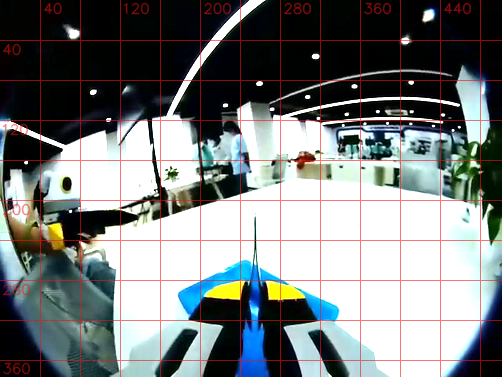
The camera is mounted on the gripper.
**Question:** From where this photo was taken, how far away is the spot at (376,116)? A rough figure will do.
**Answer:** Approximately 3.8 metres.

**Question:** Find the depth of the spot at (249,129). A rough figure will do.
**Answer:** It's roughly 3.7 metres from the lens.

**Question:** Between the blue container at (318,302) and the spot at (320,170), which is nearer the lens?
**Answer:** Pretty sure it's the blue container at (318,302).

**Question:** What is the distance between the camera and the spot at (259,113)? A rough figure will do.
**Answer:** I'd say 3.6 metres.

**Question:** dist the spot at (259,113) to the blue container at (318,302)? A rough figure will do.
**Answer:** 4.1 metres or so.

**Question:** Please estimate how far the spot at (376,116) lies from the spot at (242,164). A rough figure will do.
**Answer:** About 5.0 metres.

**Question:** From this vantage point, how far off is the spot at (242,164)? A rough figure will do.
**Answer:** 2.3 metres or so.

